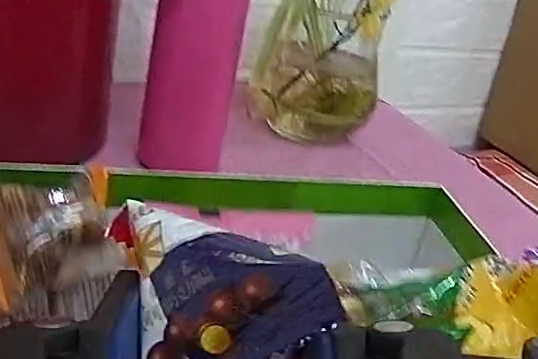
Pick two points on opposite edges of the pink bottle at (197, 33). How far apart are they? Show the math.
Physical size: about 6.0 cm
Edge pixels: (154, 25), (242, 42)
Size in pixels = sqrt((242 - 154)^2 + (42 - 25)^2) = 90 px
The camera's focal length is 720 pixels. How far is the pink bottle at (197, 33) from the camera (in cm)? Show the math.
Distance = focal length * physical size / size in pixels = 720 * 6.0 / 90 = 48.0 cm
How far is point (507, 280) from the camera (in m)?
0.320
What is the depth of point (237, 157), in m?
0.564
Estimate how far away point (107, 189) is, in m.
0.373
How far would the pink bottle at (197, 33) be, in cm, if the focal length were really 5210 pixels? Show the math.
Distance = focal length * physical size / size in pixels = 5210 * 6.0 / 90 = 347.3 cm
